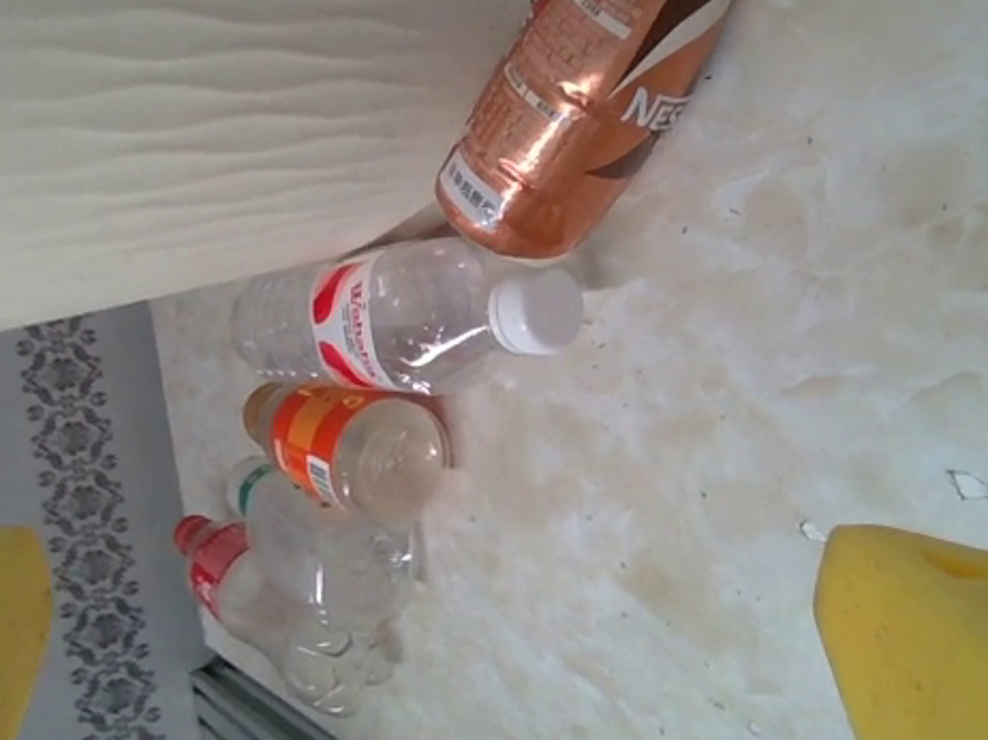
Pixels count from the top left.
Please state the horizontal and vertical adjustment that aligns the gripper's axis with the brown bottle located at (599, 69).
0.049 m right, 0.014 m up

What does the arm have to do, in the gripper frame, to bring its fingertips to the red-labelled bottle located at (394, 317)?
0.013 m left, 0.097 m down, 0.221 m forward

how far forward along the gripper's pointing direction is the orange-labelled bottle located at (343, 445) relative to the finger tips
0.233 m

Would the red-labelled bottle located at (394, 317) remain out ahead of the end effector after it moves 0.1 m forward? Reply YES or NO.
YES

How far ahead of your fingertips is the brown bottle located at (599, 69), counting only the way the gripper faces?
0.172 m

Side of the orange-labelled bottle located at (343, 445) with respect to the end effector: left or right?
Left

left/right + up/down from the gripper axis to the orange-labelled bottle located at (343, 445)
0.038 m left, 0.170 m down

